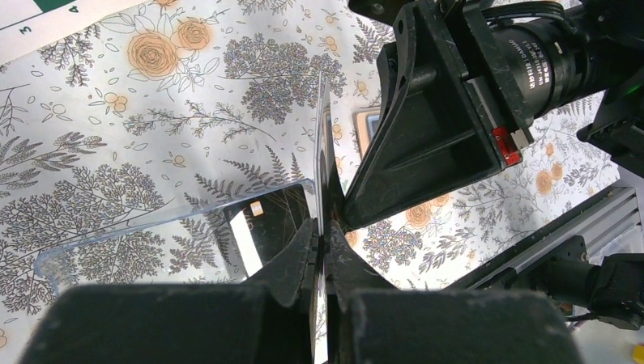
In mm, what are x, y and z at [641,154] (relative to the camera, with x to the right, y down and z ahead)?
(187, -16, 200)

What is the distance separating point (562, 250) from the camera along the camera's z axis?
54.2 centimetres

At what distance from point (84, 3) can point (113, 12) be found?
20 mm

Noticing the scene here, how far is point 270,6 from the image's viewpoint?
350mm

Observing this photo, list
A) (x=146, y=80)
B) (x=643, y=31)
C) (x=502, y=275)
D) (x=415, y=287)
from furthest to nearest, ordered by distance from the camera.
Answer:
(x=502, y=275), (x=415, y=287), (x=146, y=80), (x=643, y=31)

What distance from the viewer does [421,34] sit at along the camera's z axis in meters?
0.18

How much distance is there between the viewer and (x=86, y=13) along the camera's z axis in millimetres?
279

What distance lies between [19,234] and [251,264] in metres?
0.17

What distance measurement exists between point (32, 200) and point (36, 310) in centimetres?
8.2

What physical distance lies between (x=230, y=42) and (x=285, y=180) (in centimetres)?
14.2

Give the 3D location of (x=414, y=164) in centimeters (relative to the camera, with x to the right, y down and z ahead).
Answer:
(4.9, -0.9, 18.4)

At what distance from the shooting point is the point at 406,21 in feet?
0.59

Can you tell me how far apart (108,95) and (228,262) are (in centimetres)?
17.4

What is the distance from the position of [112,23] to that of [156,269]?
0.21 m

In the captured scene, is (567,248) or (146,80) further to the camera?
(567,248)

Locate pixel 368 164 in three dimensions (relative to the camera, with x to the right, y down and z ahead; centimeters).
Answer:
(2.4, -0.9, 18.4)

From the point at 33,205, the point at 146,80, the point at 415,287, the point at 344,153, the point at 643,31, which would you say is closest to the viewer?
the point at 643,31

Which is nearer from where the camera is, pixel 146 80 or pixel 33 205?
pixel 33 205

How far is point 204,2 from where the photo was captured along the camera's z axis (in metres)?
0.32

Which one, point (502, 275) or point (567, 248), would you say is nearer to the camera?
point (502, 275)

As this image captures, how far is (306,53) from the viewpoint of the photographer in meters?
0.37

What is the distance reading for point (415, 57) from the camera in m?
0.18

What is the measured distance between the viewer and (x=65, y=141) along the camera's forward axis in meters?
0.27
